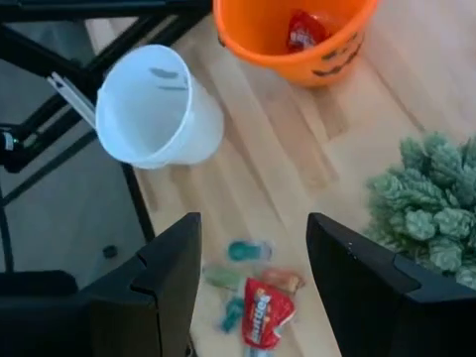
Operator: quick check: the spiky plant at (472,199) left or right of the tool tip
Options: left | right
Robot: right
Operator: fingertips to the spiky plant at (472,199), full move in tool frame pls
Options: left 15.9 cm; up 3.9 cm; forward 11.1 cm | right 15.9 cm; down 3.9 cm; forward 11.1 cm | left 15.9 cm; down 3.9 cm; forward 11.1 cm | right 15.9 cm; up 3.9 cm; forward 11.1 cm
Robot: right 15.9 cm; down 3.9 cm; forward 11.1 cm
